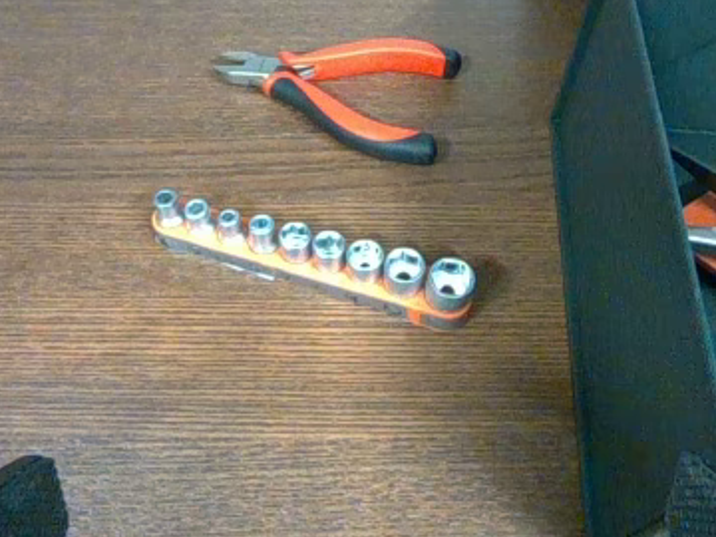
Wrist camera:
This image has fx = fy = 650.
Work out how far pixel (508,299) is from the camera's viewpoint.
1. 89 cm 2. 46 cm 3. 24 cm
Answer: 3. 24 cm
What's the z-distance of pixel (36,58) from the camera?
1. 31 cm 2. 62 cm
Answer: 1. 31 cm
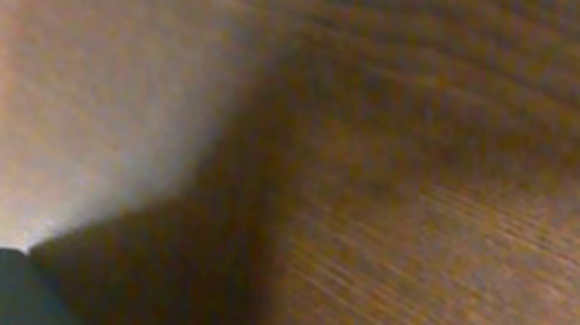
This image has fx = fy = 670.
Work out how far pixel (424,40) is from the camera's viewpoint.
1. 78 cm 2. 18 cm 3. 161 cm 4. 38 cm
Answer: 2. 18 cm
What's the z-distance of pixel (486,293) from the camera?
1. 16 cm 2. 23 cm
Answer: 1. 16 cm
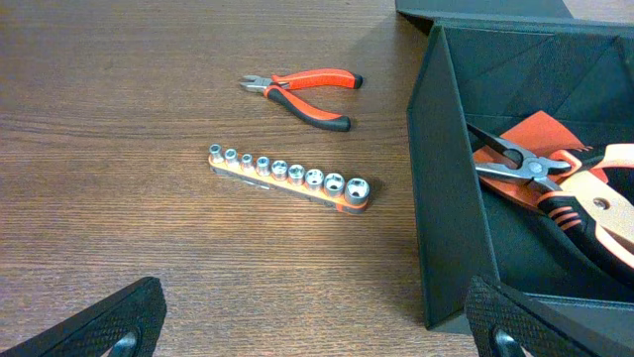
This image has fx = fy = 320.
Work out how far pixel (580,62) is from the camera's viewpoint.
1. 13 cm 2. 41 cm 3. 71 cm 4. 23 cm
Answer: 4. 23 cm
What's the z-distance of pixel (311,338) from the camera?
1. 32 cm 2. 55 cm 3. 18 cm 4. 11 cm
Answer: 3. 18 cm
